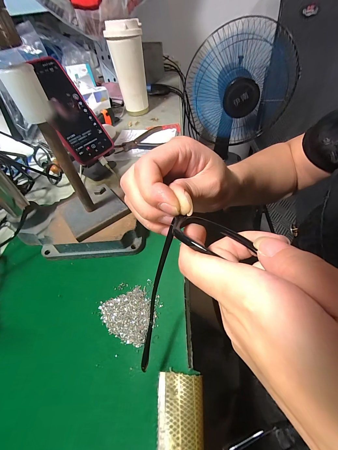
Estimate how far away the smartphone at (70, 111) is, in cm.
35.1
